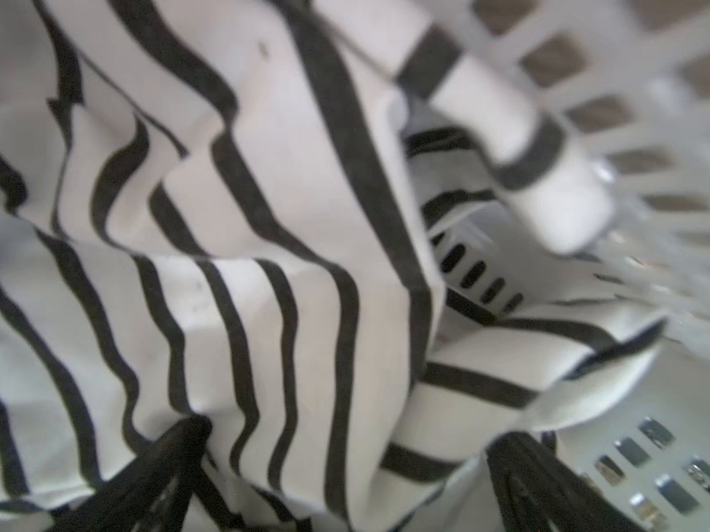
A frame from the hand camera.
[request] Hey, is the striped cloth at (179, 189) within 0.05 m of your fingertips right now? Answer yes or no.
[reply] no
